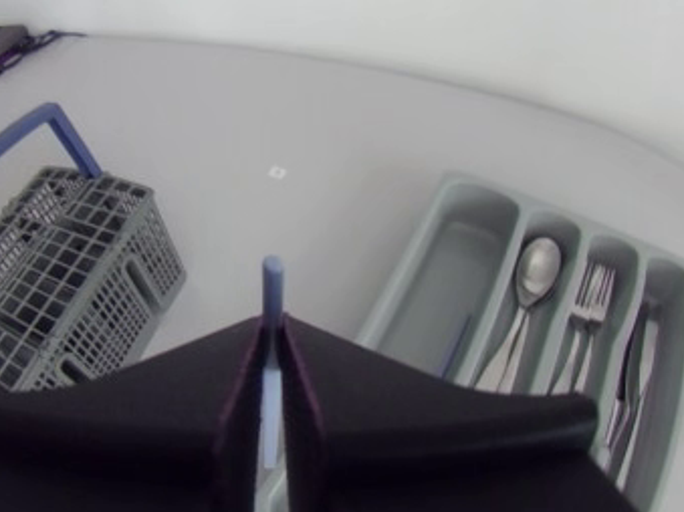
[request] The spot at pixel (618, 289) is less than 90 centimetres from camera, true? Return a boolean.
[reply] True
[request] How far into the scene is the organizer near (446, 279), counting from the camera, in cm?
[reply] 43.2 centimetres
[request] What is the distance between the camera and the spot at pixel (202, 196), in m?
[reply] 0.513 metres
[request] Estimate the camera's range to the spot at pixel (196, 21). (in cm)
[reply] 73.7 centimetres
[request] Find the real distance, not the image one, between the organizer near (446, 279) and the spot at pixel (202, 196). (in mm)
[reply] 289 millimetres
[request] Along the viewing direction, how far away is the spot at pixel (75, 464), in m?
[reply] 0.036 metres
